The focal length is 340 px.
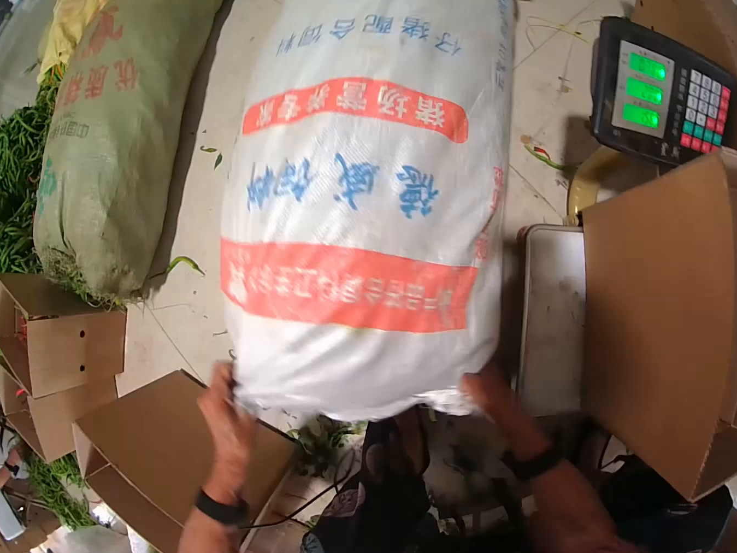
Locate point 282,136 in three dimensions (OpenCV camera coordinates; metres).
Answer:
(-0.098, -0.156, 0.347)

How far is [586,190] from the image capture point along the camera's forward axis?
50.5cm

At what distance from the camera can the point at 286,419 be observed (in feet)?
2.172

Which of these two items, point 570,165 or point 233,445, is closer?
point 233,445

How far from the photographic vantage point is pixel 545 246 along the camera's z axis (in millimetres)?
496

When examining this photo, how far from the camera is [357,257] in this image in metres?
0.322

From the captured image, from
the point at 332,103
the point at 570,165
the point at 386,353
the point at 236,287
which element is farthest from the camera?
the point at 570,165

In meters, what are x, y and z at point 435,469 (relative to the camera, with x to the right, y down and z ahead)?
(0.138, 0.413, 0.623)

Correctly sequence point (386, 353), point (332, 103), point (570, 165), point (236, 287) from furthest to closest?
1. point (570, 165)
2. point (236, 287)
3. point (386, 353)
4. point (332, 103)

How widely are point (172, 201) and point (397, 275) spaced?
62.7cm

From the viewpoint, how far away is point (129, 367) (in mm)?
752

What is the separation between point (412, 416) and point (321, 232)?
1.333ft

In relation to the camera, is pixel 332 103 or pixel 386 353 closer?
pixel 332 103

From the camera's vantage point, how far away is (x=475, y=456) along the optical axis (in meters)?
0.599

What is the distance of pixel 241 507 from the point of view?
32.7cm

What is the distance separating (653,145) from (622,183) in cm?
31.1

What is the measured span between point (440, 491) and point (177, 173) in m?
0.944

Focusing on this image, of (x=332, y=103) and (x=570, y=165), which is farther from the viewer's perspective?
(x=570, y=165)

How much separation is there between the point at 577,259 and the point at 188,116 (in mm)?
906

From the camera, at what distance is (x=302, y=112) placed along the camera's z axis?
0.339 m

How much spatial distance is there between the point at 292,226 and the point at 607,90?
0.364 m

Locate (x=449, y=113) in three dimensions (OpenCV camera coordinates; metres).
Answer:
(0.088, -0.180, 0.332)

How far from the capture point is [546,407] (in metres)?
0.487
